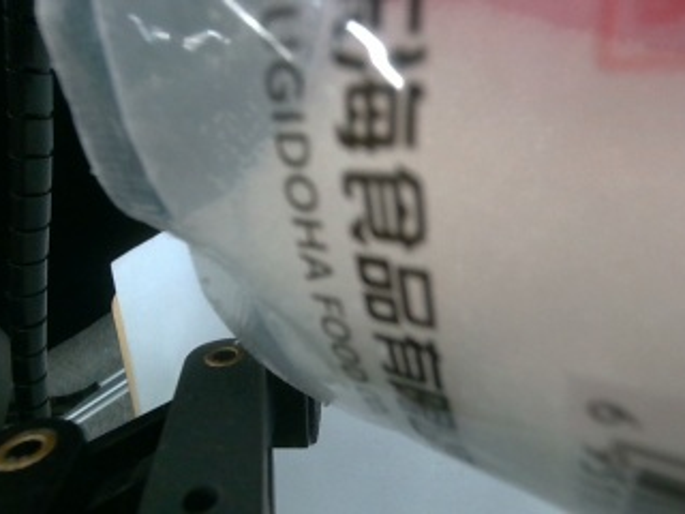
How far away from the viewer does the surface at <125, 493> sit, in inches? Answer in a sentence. I'd estimate 2.7 inches.
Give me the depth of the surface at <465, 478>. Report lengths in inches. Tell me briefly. Estimated at 6.7 inches.
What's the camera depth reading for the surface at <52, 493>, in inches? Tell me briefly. Close to 2.4 inches.
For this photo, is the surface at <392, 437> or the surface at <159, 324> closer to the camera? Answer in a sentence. Pretty sure it's the surface at <392, 437>.
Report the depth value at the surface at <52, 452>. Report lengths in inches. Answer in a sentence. That's 2.6 inches.
